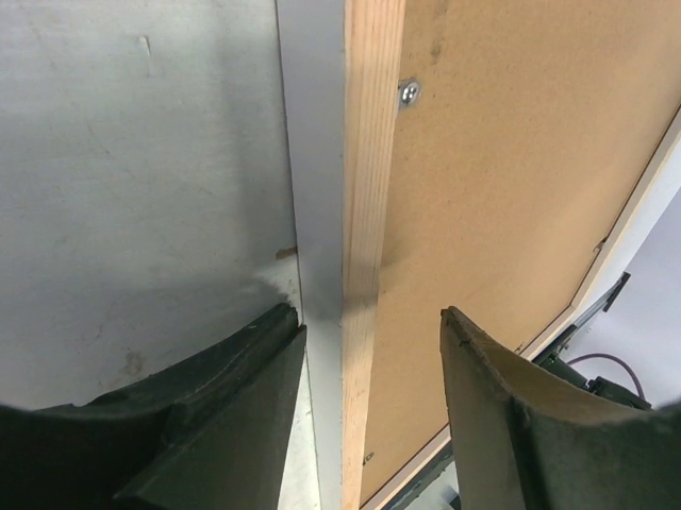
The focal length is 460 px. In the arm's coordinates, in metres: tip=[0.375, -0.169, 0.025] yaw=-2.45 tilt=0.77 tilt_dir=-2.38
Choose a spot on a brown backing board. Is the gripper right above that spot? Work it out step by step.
Brown backing board: at (555, 77)
Spot straight below the gripper: (366, 313)
Offset right in the image ≈ 0.108 m
Offset up in the image ≈ 0.039 m
Image right, in the arm's axes = (cos(yaw), sin(yaw)) = (cos(-2.45), sin(-2.45)) = (-0.770, -0.638)
Image up, in the arm's axes = (-sin(yaw), cos(yaw)) = (0.638, -0.770)
Move = offset right · image right + offset up · image up = 0.108 · (-0.770, -0.638) + 0.039 · (0.638, -0.770) = (-0.058, -0.099) m
Goal = tip + move = (0.375, -0.169) + (-0.058, -0.099) = (0.317, -0.268) m
Distance to move = √((-0.058)² + (-0.099)²) = 0.115 m
Lined up (within 0.02 m)? 0.115 ≥ 0.02, so no
